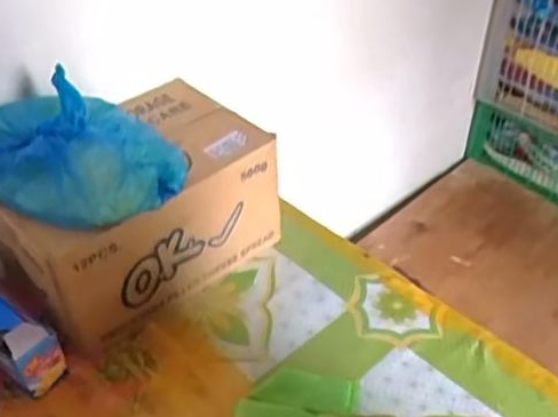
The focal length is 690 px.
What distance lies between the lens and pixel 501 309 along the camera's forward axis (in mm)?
1209

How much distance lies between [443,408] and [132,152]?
397 mm

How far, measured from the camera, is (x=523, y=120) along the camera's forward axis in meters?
1.522

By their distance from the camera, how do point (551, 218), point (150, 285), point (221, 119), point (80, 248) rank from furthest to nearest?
point (551, 218) → point (221, 119) → point (150, 285) → point (80, 248)

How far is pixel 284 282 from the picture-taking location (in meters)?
0.813

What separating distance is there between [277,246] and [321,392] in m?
0.225

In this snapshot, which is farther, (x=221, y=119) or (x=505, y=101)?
(x=505, y=101)

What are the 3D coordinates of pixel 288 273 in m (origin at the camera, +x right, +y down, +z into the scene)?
(0.012, 0.078, 0.829)

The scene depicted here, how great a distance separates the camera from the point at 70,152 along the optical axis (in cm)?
64.9

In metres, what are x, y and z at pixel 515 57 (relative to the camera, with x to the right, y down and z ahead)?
(0.535, -0.341, 1.586)

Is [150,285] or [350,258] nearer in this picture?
[150,285]

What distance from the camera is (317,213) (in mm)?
2110

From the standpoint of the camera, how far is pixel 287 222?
0.872 meters

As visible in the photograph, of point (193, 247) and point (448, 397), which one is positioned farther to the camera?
point (193, 247)

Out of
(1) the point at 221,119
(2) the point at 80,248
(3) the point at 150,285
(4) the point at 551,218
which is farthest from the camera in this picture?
(4) the point at 551,218

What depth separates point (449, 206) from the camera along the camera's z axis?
1473 mm

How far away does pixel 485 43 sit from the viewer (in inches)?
63.08

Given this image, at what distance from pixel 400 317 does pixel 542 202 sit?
882mm

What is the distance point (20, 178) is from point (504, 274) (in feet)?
3.002

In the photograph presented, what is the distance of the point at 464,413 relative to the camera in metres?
0.674

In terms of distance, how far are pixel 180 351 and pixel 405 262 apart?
642 millimetres

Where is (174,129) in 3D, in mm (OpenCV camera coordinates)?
(-120, -90, 810)

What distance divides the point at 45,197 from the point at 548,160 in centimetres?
116.7
